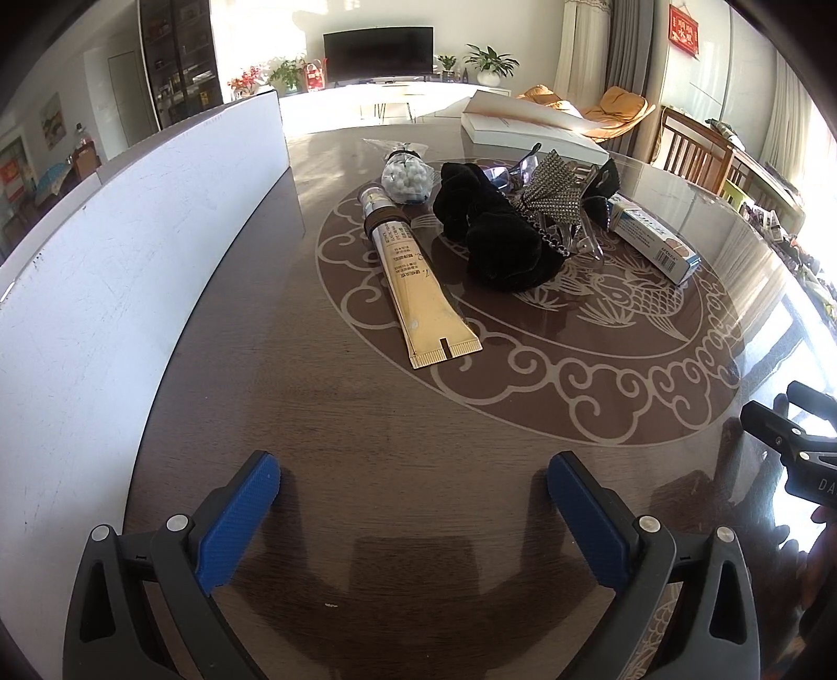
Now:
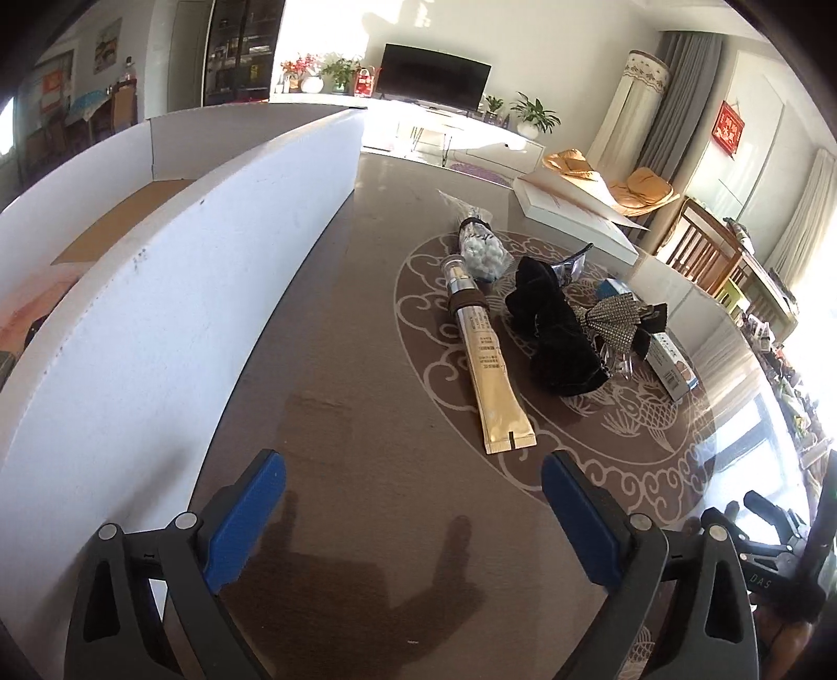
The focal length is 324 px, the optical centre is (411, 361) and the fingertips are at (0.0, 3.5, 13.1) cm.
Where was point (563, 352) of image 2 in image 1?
[492, 236]
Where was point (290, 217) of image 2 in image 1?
[199, 202]
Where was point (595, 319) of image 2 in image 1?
[531, 198]
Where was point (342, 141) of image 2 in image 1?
[251, 123]
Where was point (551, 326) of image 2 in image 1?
[478, 217]
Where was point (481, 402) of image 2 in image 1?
[401, 313]
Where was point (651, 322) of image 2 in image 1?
[605, 187]
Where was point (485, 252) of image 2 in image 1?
[406, 174]
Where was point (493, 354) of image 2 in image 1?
[411, 261]
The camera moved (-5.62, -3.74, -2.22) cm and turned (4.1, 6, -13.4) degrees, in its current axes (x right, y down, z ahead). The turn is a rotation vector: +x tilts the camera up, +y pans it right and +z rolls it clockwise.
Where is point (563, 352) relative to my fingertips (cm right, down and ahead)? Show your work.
Match in image 1: (492, 236)
Lens distortion: small
With the camera's turn undone = (492, 236) rotated by (-4.1, -6, 13.4) degrees = (478, 282)
Shift in x = 478 - 563 = -85 px
Pixels from centre = 478 - 411 = 67 px
Depth = (focal length × move right - pixels from centre × move ahead) / shift = (324 × (-5.62) - 67 × (-2.22)) / (-85) = (-1820.88 - (-148.74)) / (-85) = -1672.14 / (-85) = 19.7 cm
Right of the camera ≈ 10.1 cm
Down from the camera ≈ -0.6 cm
From the fingertips = (right, down, depth) - fingertips = (10.1, -0.6, 19.7) - (0.0, 3.5, 13.1) = (10.1, -4.1, 6.6) cm
Between the fingers? no
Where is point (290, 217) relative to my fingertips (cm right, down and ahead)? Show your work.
Match in image 1: (199, 202)
Lens distortion: too large to triangulate
Depth by eye ≈ 17.4 cm
Right of the camera ≈ -7.5 cm
Down from the camera ≈ -8.8 cm
From the fingertips = (right, down, depth) - fingertips = (-7.5, -8.8, 17.4) - (0.0, 3.5, 13.1) = (-7.5, -12.3, 4.3) cm
Between the fingers? no
